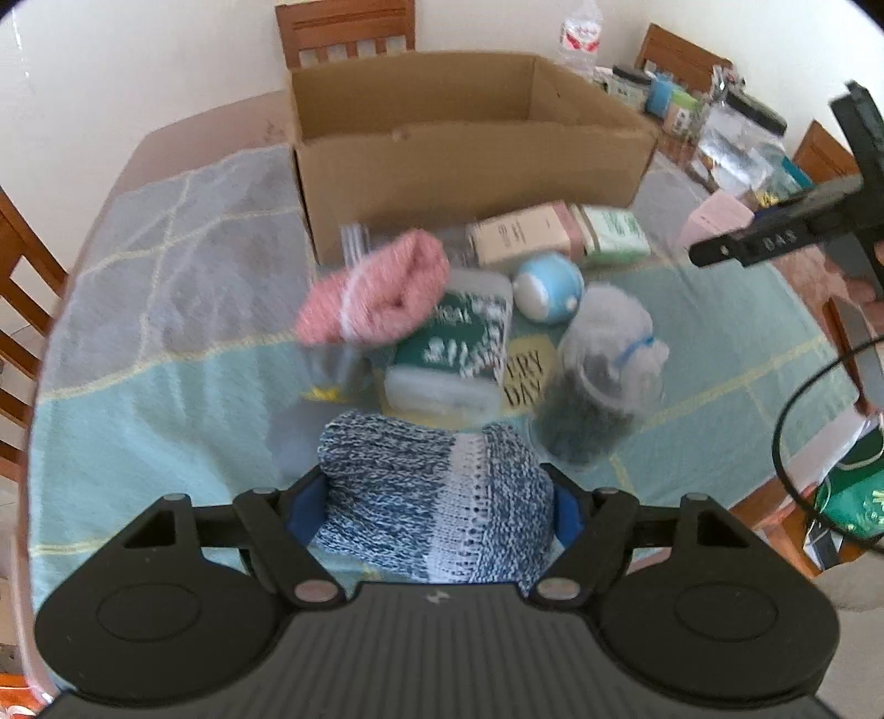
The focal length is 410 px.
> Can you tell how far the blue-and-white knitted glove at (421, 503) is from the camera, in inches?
about 4.6 inches
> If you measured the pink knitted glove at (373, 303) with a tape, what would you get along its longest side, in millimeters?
about 89 millimeters
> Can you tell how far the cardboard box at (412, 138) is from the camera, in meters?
about 0.225 meters
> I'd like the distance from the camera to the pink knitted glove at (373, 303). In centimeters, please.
about 18.2 centimeters
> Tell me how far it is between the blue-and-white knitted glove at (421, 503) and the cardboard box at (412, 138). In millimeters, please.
about 213 millimeters
